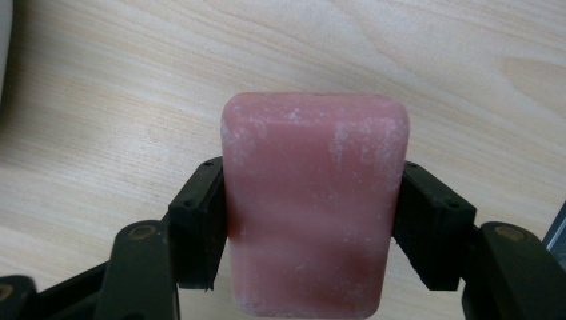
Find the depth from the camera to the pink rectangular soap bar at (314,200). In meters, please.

0.082 meters

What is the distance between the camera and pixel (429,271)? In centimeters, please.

7.4 centimeters

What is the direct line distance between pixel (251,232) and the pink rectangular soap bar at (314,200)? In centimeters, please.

2.1 centimeters

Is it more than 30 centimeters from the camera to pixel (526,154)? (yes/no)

No

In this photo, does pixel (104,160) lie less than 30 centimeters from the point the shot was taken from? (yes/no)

Yes

